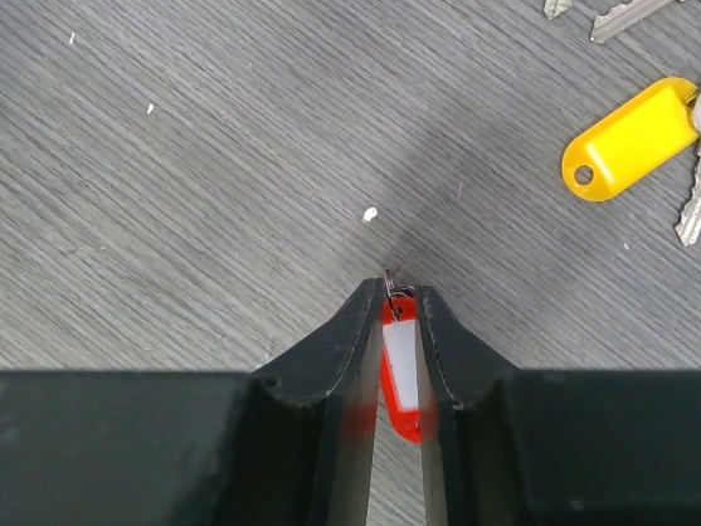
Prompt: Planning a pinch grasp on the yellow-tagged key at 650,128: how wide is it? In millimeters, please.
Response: 21 mm

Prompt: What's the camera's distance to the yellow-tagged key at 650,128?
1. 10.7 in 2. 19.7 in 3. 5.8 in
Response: 3

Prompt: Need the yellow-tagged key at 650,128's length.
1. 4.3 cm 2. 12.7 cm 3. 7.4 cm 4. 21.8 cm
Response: 1

